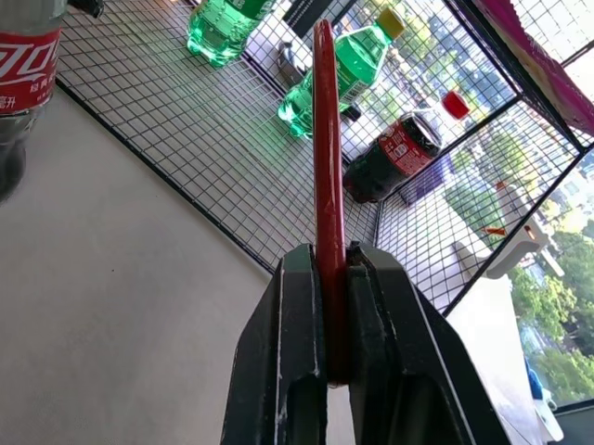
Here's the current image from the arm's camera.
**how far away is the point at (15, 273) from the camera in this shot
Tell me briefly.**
Roughly 16.0 centimeters.

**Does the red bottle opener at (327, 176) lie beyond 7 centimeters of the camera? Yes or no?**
yes

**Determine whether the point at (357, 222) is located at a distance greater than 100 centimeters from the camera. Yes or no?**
no

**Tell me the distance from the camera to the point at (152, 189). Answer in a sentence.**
It's 24.4 centimeters away.

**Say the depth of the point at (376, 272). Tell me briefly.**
7.7 centimeters or so.

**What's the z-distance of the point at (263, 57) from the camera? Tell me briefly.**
Approximately 48.2 centimeters.

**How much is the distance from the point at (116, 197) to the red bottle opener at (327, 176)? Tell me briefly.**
Around 17.3 centimeters, point to point.

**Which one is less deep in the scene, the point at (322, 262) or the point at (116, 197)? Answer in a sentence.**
That would be the point at (322, 262).

